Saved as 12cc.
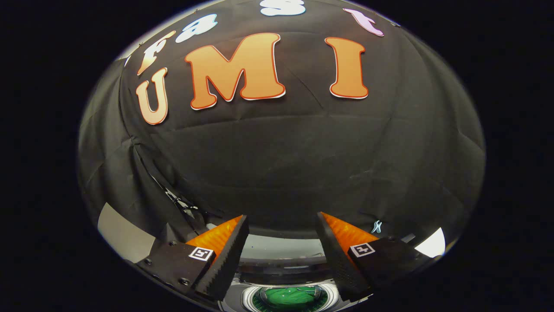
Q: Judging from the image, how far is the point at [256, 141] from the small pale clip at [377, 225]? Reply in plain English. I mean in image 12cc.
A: Roughly 48.0 inches.
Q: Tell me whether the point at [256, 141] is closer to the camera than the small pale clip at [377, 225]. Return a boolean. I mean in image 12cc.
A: true
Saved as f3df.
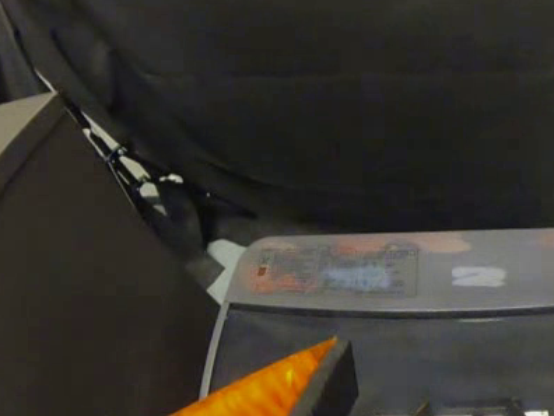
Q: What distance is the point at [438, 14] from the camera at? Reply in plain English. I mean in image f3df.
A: Roughly 24.0 inches.
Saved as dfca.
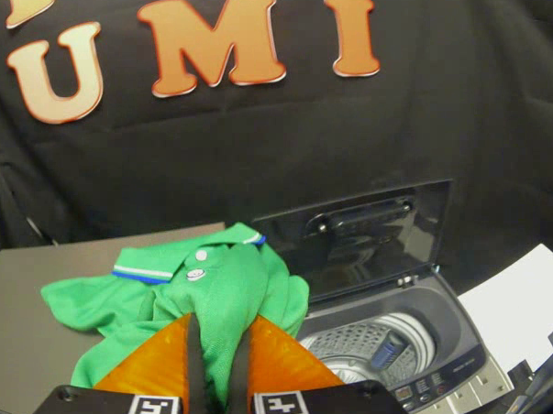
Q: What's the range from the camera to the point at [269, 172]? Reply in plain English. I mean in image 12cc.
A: Approximately 25.9 inches.
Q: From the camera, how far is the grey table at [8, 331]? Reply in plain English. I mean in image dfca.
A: The depth is 8.9 inches.
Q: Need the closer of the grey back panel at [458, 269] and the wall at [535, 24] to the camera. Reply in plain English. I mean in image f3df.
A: The grey back panel, I think.
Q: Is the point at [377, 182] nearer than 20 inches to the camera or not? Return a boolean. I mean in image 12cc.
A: false
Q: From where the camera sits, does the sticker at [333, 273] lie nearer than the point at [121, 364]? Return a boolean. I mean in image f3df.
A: false
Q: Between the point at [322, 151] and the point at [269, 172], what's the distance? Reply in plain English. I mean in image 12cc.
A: Roughly 10.5 inches.
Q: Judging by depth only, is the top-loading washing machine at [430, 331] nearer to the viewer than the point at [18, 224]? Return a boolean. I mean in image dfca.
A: true
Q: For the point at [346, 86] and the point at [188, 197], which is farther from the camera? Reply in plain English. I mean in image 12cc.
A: The point at [188, 197] is more distant.
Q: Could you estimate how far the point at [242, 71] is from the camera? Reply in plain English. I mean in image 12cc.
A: Approximately 15.7 inches.
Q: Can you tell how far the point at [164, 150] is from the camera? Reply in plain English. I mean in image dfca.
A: About 33.9 inches from the camera.
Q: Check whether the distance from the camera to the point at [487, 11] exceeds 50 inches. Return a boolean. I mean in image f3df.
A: false
